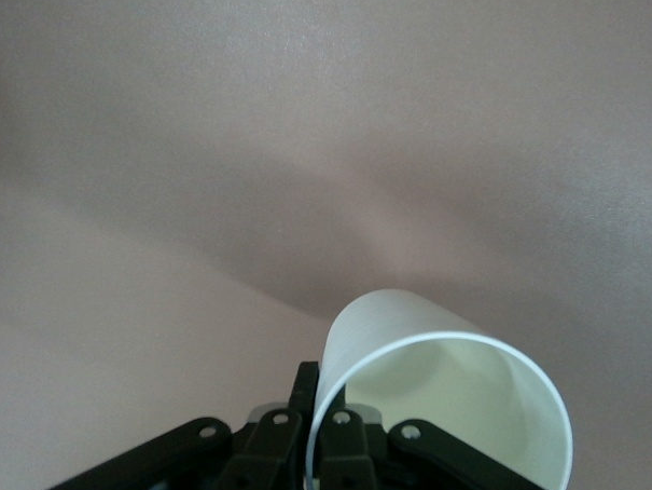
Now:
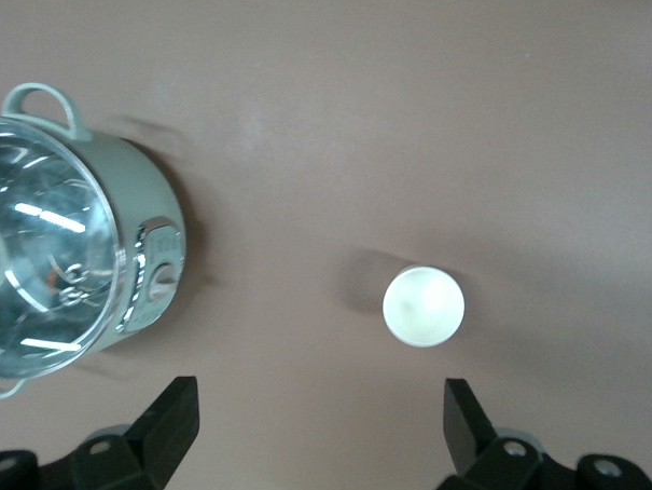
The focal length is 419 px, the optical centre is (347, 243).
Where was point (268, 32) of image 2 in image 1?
out of view
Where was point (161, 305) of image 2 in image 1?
out of view
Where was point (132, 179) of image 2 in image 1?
out of view
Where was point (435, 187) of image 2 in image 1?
[425, 104]
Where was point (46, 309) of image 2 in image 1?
out of view
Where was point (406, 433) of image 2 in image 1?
out of view
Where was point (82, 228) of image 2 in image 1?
out of view
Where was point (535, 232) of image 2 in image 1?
[603, 247]
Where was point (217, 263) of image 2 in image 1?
out of view
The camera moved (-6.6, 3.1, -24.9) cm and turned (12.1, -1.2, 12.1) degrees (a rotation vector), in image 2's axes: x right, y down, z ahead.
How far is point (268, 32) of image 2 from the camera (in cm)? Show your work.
In image 1: out of view, so can't triangulate
Estimated depth ≈ 46.6 cm
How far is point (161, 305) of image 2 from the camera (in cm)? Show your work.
In image 1: out of view, so can't triangulate
Estimated depth ≈ 43.9 cm
